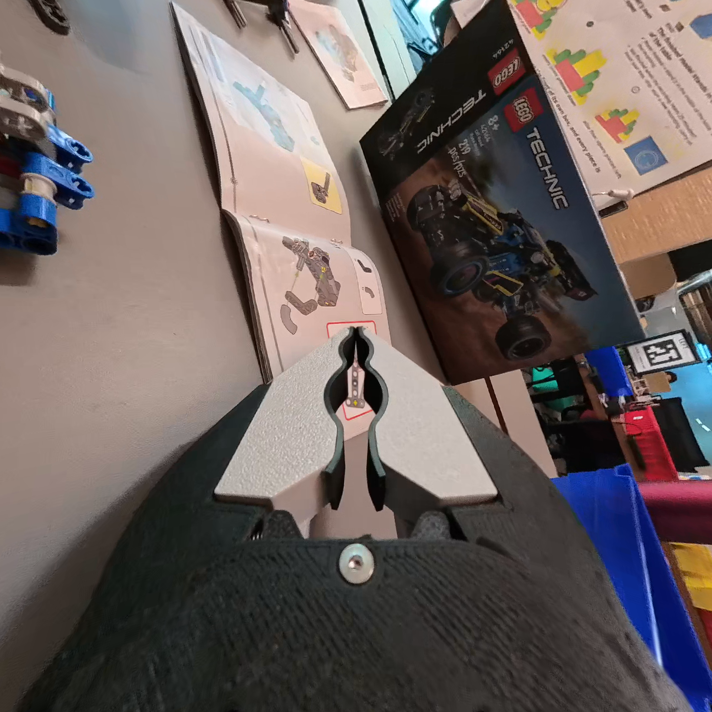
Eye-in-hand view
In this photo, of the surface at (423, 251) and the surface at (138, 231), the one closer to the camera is the surface at (138, 231).
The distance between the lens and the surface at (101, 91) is 13.0 cm.
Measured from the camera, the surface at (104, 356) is 10.3 cm away.
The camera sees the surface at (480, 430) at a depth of 7.9 cm.
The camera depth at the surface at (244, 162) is 16.7 cm.
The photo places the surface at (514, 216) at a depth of 22.3 cm.
